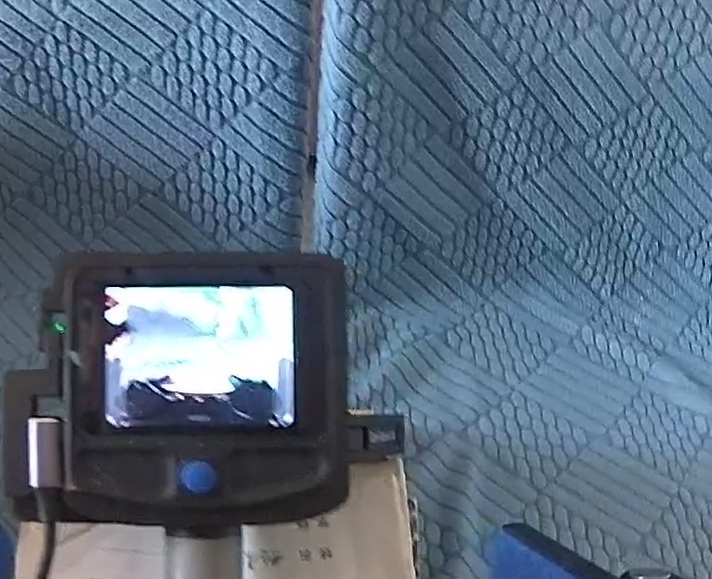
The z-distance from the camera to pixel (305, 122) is 43.9 cm.
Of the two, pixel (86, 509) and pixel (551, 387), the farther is pixel (551, 387).
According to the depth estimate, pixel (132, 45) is 41.7 cm from the camera.
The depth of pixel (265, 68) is 41.9 cm.
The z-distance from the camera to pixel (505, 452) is 41.9 cm.
